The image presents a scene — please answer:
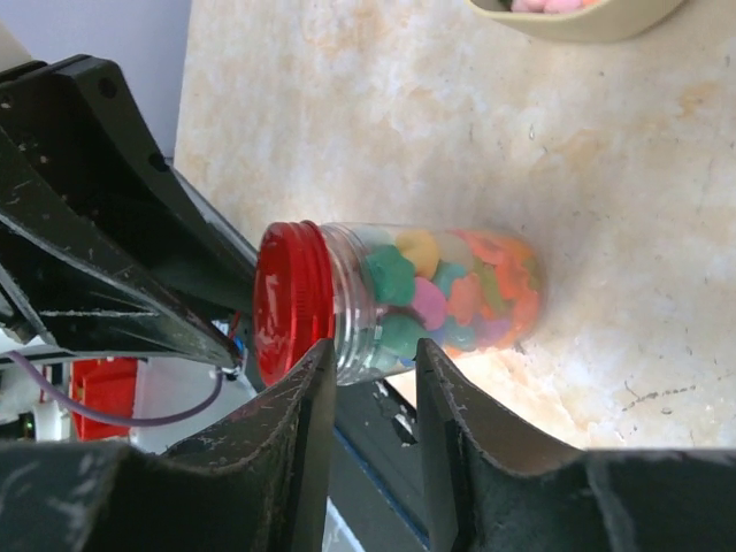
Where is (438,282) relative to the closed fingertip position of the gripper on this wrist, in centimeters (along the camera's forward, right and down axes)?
(4.6, 2.5, -1.9)

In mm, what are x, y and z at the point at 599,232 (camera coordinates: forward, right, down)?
(215, 102, -19)

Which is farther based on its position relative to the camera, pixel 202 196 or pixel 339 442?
pixel 202 196

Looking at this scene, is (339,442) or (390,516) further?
(339,442)

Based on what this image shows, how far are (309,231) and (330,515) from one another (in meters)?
0.289

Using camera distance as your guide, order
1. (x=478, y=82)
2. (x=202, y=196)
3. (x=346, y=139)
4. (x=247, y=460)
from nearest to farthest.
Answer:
(x=247, y=460)
(x=478, y=82)
(x=346, y=139)
(x=202, y=196)

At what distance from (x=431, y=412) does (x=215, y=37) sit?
0.549 metres

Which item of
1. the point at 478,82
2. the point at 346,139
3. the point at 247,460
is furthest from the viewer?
the point at 346,139

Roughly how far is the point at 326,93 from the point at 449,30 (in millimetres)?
126

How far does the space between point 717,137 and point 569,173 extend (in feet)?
0.197

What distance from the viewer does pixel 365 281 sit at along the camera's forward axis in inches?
6.86

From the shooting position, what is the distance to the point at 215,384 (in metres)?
0.572

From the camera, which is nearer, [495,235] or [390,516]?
[495,235]

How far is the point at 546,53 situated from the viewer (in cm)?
23.2

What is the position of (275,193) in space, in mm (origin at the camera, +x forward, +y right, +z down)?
(449, -82, -73)

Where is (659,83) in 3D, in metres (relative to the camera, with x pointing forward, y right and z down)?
(0.193, 0.117, -0.077)

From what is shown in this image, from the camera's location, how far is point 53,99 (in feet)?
0.621

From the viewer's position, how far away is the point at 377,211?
0.337 metres

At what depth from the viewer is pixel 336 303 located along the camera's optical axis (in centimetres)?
16.6

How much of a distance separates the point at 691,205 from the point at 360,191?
0.212 metres

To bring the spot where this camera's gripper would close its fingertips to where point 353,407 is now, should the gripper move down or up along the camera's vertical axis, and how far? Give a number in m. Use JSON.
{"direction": "down", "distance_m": 0.074}

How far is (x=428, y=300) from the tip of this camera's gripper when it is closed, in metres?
0.047

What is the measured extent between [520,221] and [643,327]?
77mm

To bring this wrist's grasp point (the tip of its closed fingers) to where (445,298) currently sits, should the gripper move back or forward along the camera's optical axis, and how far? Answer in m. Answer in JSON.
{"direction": "forward", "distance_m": 0.047}

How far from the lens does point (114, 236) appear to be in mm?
221

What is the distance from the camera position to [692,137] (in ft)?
0.604

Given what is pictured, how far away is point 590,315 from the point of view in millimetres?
220
